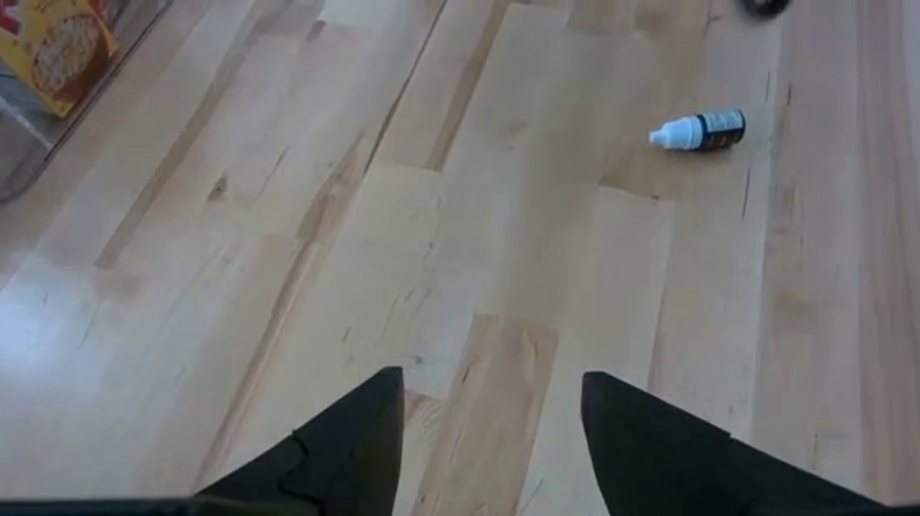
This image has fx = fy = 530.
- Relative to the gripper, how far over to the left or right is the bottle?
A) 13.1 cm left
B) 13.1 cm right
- B
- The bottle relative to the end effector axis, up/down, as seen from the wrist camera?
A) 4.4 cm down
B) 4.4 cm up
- B
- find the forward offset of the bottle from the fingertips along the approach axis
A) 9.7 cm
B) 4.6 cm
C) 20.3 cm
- C
